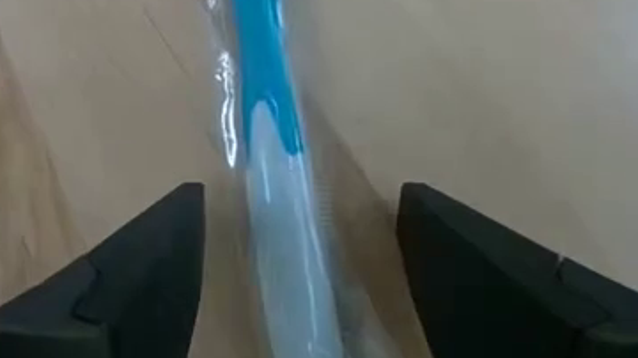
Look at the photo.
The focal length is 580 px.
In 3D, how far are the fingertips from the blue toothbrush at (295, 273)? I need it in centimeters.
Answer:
1.4 centimeters
